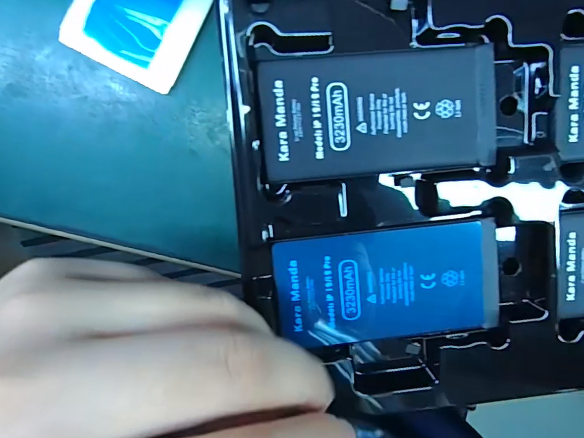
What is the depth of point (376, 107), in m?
0.136
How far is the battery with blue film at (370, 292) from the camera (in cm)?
14.7
